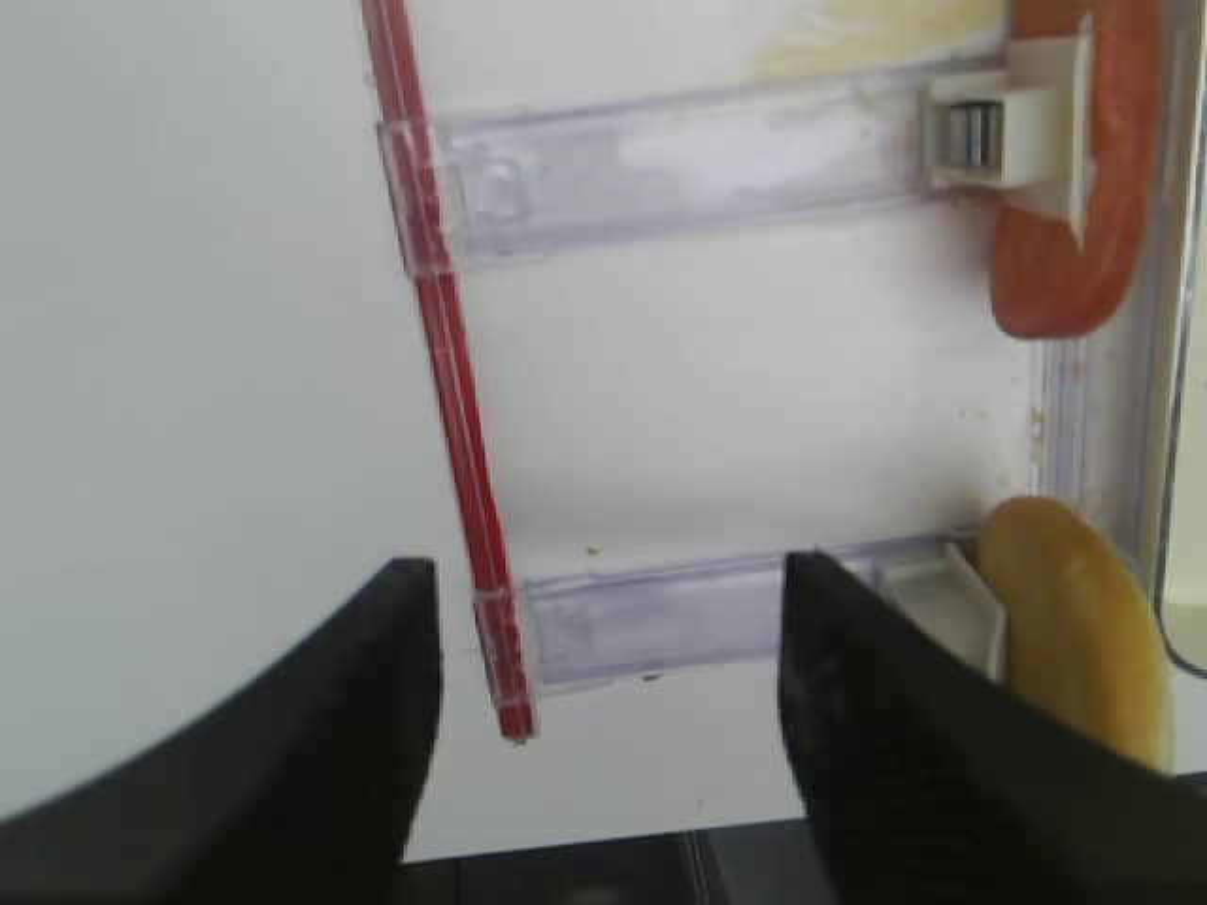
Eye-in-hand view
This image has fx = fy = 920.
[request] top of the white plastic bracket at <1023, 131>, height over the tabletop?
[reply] About 1.9 inches
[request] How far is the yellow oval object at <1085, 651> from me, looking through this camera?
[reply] About 7.7 inches
